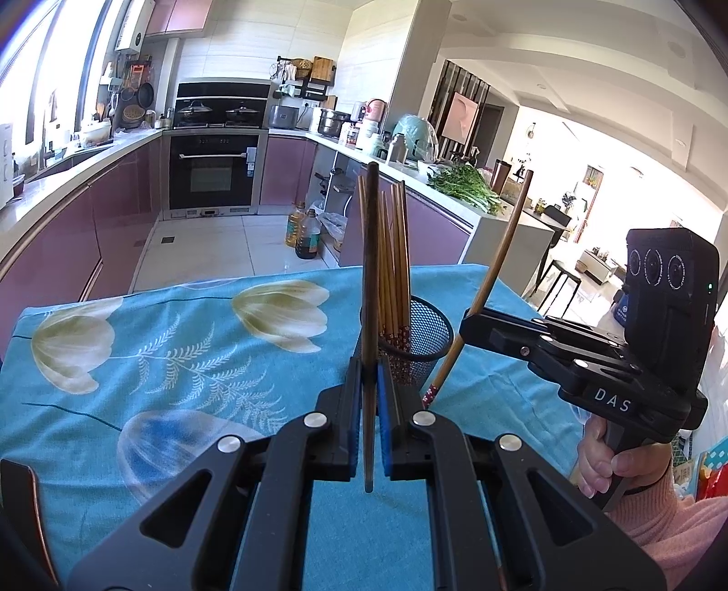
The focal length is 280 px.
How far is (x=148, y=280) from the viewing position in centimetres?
129.9

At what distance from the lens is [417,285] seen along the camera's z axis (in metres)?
0.474

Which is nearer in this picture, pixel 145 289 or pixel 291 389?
pixel 291 389

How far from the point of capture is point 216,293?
32.3cm

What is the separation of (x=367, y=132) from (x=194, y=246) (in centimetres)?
142.7

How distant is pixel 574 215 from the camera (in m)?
4.822

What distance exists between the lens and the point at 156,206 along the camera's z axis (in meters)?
1.699

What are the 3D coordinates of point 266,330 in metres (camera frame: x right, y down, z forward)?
(-0.120, 0.044, 0.318)

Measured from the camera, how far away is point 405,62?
4.536 feet

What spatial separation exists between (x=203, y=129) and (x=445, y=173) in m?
1.880

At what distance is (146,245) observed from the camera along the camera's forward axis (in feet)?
4.912

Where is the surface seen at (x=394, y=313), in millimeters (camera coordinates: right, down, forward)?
(27, 18, 268)

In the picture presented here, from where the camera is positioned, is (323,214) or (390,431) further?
(323,214)

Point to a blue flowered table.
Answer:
(137, 409)

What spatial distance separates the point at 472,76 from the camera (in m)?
2.795

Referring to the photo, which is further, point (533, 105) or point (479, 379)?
point (533, 105)

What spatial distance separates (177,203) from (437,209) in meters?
2.110

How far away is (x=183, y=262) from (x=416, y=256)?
1460 millimetres
